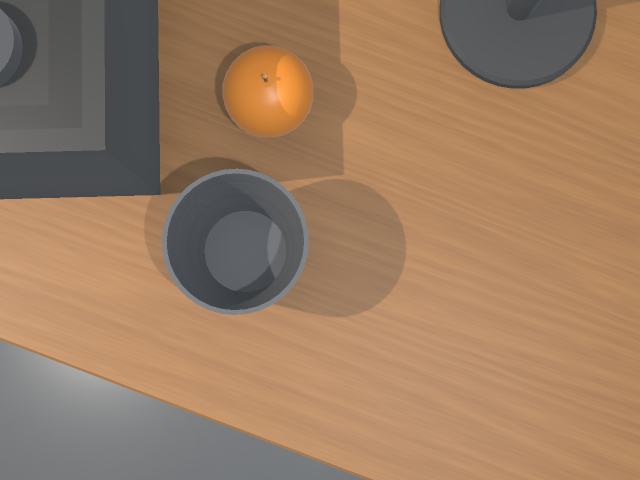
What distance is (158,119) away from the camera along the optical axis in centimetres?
64.4

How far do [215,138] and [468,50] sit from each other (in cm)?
19.3

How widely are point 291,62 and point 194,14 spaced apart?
4.03 inches

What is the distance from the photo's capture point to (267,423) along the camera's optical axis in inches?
24.78

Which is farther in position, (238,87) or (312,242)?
(312,242)

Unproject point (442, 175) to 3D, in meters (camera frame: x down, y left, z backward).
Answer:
(-0.047, -0.089, -0.646)

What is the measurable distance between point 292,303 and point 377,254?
7.0 cm

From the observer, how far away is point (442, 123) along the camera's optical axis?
650mm

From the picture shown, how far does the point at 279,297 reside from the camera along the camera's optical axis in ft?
1.81

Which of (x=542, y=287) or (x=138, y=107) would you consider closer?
(x=138, y=107)

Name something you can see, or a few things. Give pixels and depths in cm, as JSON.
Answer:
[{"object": "cup", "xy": [235, 241], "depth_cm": 63.7}]

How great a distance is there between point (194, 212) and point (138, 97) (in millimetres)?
82

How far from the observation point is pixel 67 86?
0.65 m

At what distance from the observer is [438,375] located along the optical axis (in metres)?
0.63

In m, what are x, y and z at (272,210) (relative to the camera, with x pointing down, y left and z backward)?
(-0.020, 0.033, -0.614)

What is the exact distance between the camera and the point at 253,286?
24.96 inches

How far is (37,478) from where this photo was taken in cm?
143.0

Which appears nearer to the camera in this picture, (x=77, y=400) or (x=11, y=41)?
(x=11, y=41)
